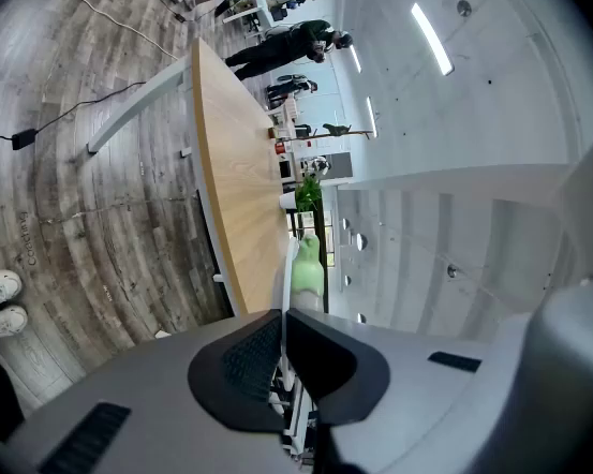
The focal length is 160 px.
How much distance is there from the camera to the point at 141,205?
62.9cm

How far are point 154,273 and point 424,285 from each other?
471.8 cm

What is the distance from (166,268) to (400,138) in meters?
5.26

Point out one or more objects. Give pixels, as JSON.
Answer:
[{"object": "green stem", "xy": [310, 269]}, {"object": "plate", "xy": [288, 282]}]

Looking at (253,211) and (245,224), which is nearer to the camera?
(245,224)

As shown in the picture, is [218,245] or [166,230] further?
[166,230]

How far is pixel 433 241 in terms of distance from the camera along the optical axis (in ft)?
9.54

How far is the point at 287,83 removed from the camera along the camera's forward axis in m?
3.39

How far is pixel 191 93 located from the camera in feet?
0.76

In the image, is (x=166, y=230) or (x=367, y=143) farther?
(x=367, y=143)

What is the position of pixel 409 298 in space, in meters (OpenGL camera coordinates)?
(3.177, -1.730, -3.953)

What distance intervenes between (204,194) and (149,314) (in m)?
0.84

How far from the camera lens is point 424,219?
3.18 meters

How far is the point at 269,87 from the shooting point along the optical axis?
11.343 feet

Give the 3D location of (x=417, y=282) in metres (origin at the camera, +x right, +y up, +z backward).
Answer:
(3.080, -1.157, -3.558)

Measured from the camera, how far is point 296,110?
12.744 feet

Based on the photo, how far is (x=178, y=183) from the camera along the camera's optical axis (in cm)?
89.9

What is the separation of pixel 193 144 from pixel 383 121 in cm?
585.8
